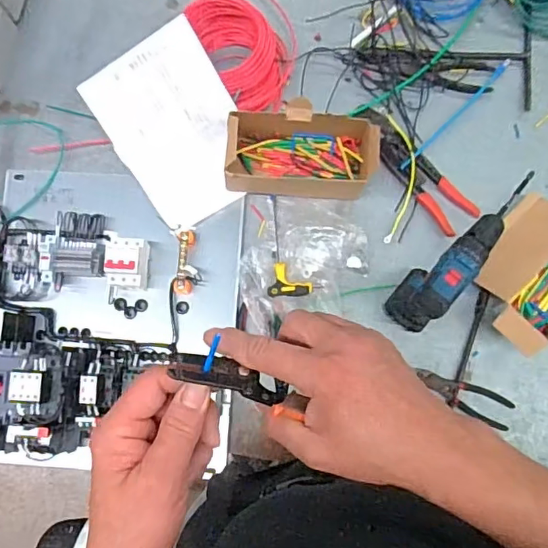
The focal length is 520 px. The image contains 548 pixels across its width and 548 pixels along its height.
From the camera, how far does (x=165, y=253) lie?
0.875 m

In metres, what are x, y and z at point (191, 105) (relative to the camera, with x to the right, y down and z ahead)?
(-0.138, -0.277, 0.895)

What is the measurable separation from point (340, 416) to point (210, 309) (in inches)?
22.97

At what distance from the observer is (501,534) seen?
30.2 cm

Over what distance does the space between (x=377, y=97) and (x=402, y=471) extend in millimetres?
762

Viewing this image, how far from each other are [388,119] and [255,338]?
2.282 ft

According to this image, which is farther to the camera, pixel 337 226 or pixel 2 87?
pixel 2 87

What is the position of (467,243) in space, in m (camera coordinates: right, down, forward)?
(0.245, -0.036, 0.680)

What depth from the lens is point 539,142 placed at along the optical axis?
0.920m

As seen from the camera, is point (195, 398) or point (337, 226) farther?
point (337, 226)

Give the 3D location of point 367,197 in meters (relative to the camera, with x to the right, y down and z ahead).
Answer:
(0.156, -0.124, 0.900)

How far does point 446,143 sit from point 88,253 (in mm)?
625

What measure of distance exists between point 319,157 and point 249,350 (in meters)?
0.622

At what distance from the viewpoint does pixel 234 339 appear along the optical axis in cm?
33.8

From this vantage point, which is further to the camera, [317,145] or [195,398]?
[317,145]

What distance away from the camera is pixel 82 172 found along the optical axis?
92.0 cm

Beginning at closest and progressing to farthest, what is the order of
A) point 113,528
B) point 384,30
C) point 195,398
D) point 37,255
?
point 113,528, point 195,398, point 37,255, point 384,30

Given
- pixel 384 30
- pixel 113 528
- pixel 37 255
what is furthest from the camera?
pixel 384 30

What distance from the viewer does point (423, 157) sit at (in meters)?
0.909

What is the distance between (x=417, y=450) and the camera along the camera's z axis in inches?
11.84

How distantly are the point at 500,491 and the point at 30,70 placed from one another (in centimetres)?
100.8

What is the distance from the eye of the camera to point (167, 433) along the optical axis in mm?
308

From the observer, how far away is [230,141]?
83.1cm
